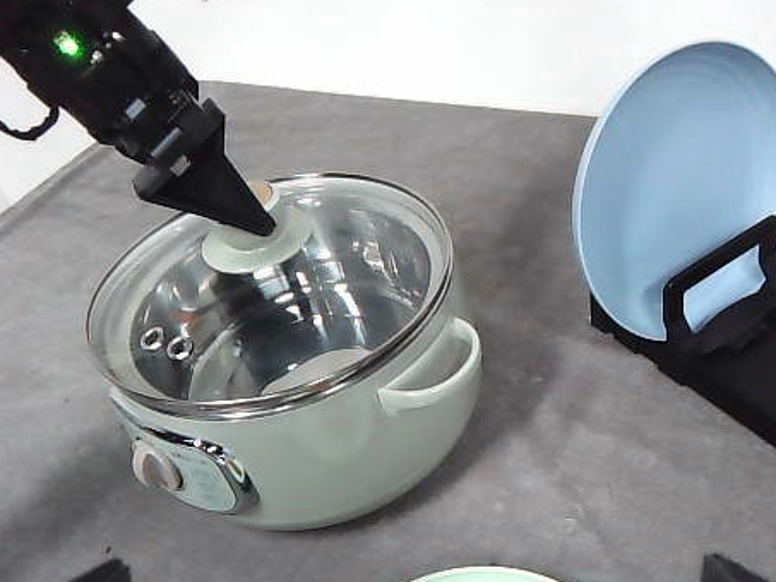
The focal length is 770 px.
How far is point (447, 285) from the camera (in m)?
0.483
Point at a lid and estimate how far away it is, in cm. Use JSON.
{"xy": [216, 320], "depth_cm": 59.5}
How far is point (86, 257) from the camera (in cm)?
82.8
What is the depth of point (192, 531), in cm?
55.5
